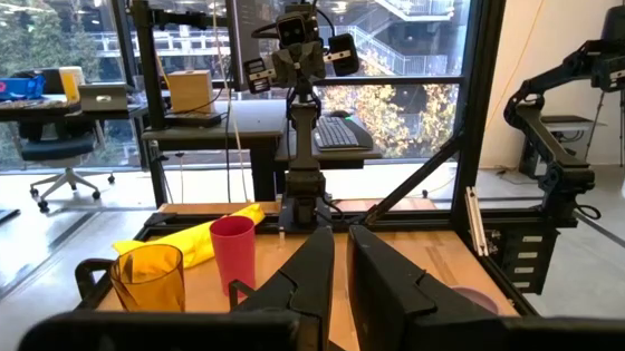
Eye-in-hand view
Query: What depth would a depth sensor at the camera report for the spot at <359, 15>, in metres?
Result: 3.25 metres
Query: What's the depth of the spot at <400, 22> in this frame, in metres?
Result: 3.28 metres
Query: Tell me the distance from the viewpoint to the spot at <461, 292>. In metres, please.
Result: 0.63 metres
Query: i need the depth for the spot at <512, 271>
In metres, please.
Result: 0.89 metres
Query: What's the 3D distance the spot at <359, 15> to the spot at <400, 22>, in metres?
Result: 0.37 metres
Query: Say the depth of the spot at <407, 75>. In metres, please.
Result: 3.42 metres
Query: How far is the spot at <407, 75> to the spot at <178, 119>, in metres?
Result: 2.64 metres
